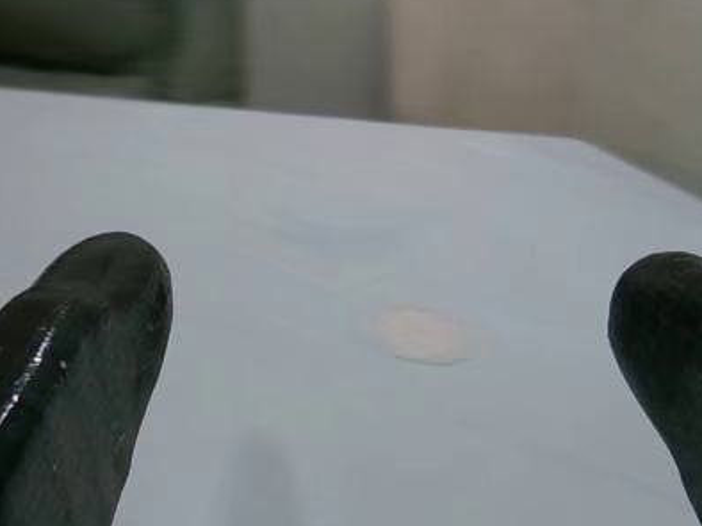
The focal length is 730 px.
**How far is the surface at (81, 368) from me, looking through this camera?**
About 7.0 cm

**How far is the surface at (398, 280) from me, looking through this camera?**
About 40.4 cm

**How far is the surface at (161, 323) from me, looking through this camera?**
About 9.6 cm

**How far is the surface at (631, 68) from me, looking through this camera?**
About 90.1 cm

